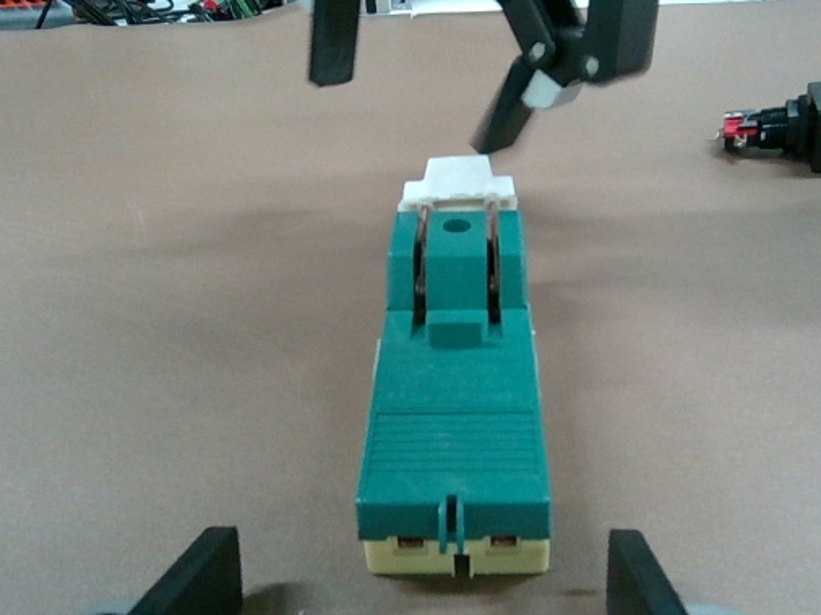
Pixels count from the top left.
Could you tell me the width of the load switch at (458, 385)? 4.2 cm wide.
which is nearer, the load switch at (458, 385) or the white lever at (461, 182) The load switch.
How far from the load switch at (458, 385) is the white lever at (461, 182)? ~8.4 cm
